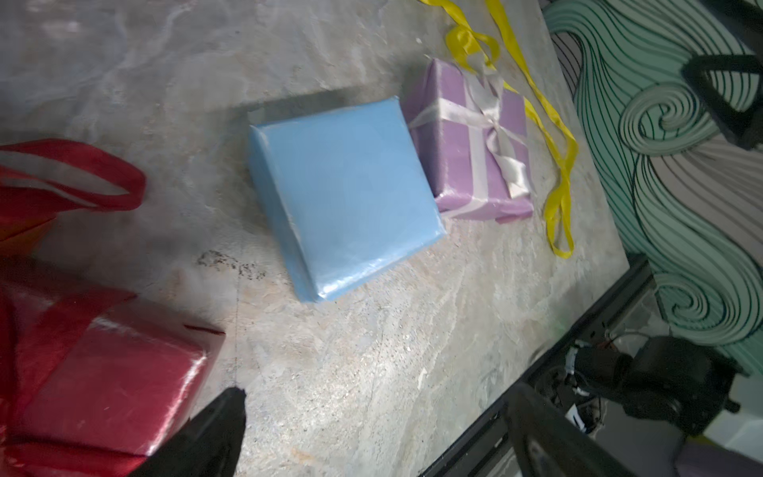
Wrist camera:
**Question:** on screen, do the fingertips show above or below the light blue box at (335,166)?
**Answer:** below

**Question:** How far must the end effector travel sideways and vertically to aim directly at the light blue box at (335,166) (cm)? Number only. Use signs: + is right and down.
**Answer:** (-3.3, -4.3)

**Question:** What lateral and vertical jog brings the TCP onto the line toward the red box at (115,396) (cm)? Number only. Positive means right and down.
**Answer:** (-14.4, 4.9)

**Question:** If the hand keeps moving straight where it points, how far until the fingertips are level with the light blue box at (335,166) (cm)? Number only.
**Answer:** 15.3

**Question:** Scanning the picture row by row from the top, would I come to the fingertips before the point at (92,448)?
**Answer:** yes

